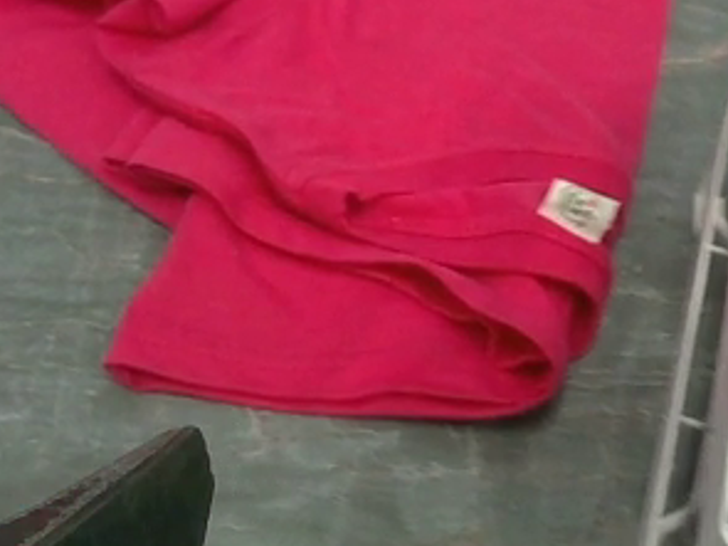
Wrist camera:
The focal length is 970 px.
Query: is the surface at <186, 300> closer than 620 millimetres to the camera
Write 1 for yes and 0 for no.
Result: 1
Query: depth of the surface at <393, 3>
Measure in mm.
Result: around 486 millimetres
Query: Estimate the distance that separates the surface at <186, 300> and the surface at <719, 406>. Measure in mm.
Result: around 190 millimetres
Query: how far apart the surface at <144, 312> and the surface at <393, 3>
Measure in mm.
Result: around 228 millimetres
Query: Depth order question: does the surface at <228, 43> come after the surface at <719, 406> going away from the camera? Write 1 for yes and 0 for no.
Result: 1
